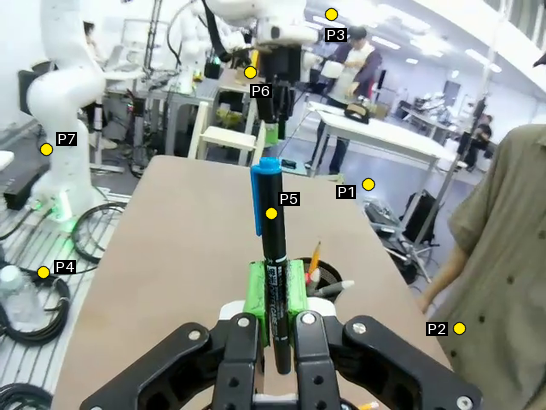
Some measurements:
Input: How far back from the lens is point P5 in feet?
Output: Point P5 has a depth from the camera of 0.4 ft.
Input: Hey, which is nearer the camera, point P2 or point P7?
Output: Of point P2 and point P7, nearest the camera position is point P2.
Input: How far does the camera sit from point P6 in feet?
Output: Point P6 lies at roughly 7.7 ft from the camera.
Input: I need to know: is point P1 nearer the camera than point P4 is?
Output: No.
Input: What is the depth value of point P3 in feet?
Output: The camera is separated from point P3 by 14.5 ft.
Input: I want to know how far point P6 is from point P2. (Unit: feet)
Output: The straight-line distance between point P6 and point P2 is 7.7 ft.
